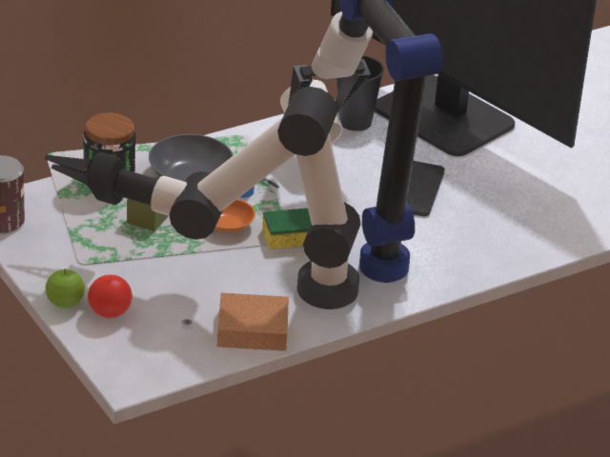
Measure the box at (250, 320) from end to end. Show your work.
Real size: about 10.6 cm
Edges: (218, 319), (286, 323)
Size in the image = sqrt((286 - 218)^2 + (323 - 319)^2) = 68 px
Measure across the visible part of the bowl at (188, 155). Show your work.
Real size: about 13.2 cm
Edges: (152, 167), (223, 144)
Size in the image = sqrt((223 - 152)^2 + (167 - 144)^2) = 75 px
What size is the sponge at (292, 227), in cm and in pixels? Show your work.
Real size: about 7.5 cm
Edges: (263, 230), (309, 226)
Size in the image = sqrt((309 - 263)^2 + (230 - 226)^2) = 46 px
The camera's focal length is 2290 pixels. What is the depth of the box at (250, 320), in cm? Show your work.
Distance = focal length * real size / size in the image = 2290 * 10.6 / 68 = 357.0 cm
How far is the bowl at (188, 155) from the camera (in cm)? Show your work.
Distance = focal length * real size / size in the image = 2290 * 13.2 / 75 = 403.0 cm
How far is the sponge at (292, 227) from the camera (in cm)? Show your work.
Distance = focal length * real size / size in the image = 2290 * 7.5 / 46 = 373.4 cm
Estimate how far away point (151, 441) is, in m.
4.582
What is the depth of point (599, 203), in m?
3.915
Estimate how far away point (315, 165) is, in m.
3.499
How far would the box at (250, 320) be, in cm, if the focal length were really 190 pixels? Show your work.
Distance = focal length * real size / size in the image = 190 * 10.6 / 68 = 29.6 cm
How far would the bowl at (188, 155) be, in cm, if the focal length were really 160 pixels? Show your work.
Distance = focal length * real size / size in the image = 160 * 13.2 / 75 = 28.2 cm
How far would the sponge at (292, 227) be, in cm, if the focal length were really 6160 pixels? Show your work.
Distance = focal length * real size / size in the image = 6160 * 7.5 / 46 = 1004.3 cm
